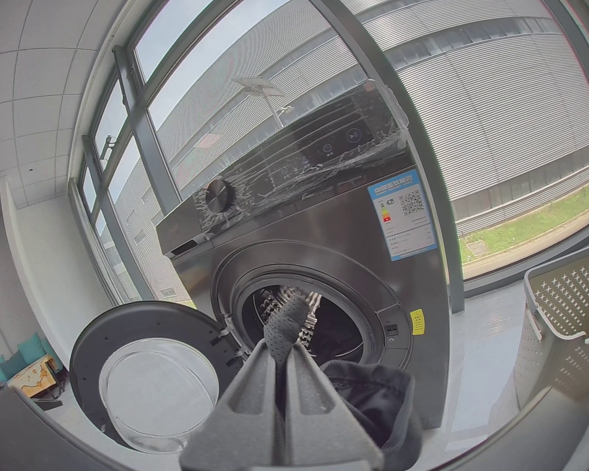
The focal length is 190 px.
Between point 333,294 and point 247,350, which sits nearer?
point 333,294

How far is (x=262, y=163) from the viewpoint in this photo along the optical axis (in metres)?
0.286

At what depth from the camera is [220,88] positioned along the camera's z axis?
3.080 ft

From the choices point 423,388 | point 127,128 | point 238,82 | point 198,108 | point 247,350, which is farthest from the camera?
point 127,128

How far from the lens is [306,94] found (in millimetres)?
790

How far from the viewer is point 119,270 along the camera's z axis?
2305mm

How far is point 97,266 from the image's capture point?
2.261 meters

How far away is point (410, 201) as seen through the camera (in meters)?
0.230

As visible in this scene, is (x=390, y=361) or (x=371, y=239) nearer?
(x=371, y=239)

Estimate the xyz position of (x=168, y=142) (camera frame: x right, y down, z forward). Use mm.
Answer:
(-954, -725, 1218)

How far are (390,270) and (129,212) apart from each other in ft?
8.165

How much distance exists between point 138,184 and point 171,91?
0.947 m

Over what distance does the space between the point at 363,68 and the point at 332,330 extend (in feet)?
3.221

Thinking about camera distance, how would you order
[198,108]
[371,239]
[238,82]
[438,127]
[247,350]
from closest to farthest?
1. [371,239]
2. [247,350]
3. [438,127]
4. [238,82]
5. [198,108]

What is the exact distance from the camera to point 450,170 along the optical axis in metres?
0.668

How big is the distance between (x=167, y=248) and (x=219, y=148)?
2.779ft

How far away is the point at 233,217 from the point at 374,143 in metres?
0.246

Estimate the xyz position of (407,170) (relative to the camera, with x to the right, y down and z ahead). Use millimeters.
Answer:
(143, -81, 221)

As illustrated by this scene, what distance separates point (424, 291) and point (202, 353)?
488mm

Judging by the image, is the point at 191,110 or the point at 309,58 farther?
the point at 191,110

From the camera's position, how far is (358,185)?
0.248m

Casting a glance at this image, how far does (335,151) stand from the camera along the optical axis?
23.7cm

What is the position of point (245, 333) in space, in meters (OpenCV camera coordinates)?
(-0.119, 0.248, 0.451)
